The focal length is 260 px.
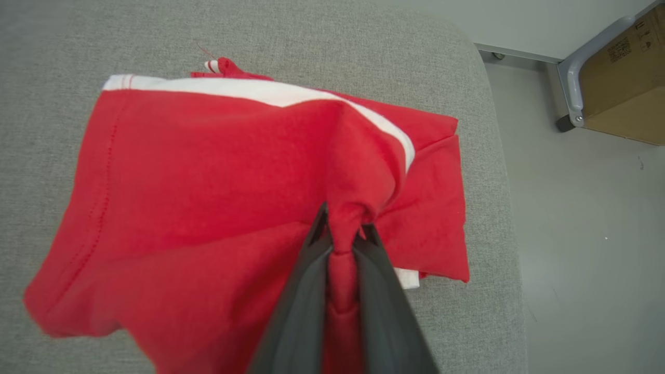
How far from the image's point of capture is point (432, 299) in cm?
19.4

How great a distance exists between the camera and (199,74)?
199 mm

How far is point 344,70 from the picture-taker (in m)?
0.23

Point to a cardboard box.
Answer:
(623, 88)

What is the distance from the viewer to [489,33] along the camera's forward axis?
1.981 ft

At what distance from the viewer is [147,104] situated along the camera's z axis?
0.17 meters

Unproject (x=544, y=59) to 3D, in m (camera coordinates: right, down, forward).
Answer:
(0.584, -0.345, 0.685)

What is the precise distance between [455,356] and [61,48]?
38.5 cm

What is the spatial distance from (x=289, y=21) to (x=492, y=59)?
0.73 meters

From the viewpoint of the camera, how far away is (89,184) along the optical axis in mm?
157

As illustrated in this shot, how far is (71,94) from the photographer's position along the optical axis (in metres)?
0.18

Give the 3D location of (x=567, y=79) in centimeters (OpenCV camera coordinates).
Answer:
(64.6, -29.2, 68.0)

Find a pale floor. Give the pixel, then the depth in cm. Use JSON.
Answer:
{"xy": [586, 234], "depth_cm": 61.9}

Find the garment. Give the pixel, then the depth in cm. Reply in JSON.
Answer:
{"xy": [208, 171], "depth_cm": 15.5}

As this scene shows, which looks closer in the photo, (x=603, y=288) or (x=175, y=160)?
(x=175, y=160)

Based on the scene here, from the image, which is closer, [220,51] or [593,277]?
[220,51]

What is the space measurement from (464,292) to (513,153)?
2.010 feet

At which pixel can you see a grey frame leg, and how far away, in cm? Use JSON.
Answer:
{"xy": [572, 98], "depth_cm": 67.7}

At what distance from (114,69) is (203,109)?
96mm

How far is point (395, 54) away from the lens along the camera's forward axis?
24.9 cm

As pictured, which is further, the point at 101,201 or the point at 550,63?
the point at 550,63
